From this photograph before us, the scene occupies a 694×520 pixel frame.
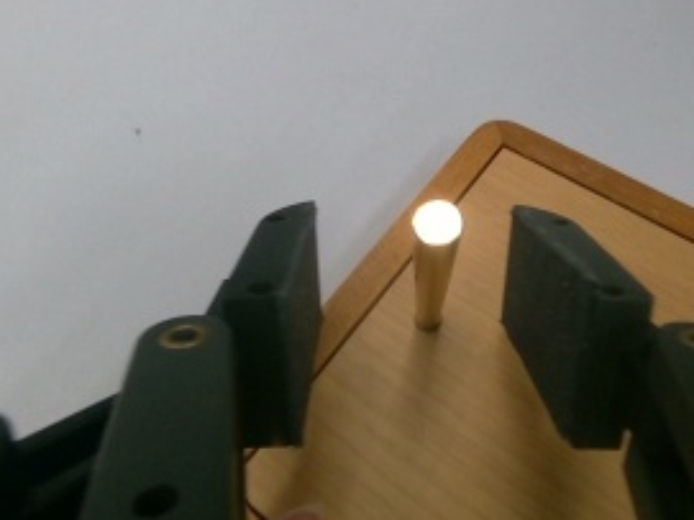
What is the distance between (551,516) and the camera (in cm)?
10.0

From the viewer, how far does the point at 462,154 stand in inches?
5.56

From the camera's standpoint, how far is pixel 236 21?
209 millimetres

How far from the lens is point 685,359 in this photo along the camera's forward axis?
6.6 centimetres

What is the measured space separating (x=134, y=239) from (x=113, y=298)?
0.061ft

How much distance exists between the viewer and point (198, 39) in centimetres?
20.5

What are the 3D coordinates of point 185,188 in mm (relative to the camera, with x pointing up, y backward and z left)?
(22, -170, 48)

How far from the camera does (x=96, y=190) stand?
0.17m

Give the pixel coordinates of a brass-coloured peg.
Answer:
(431, 267)

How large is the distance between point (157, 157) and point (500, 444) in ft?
0.43

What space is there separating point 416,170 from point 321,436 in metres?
0.09

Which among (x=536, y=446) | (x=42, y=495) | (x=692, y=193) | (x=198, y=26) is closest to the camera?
(x=42, y=495)

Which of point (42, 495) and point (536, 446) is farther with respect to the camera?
point (536, 446)

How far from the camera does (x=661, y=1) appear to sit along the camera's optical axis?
0.665ft

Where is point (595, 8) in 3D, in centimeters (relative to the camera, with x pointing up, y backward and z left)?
(9.4, -20.2, -9.3)

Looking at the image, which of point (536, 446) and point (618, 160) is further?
point (618, 160)

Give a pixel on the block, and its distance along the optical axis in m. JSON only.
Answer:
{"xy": [500, 444], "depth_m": 0.107}

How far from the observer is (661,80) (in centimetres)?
18.1

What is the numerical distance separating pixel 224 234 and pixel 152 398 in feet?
0.33
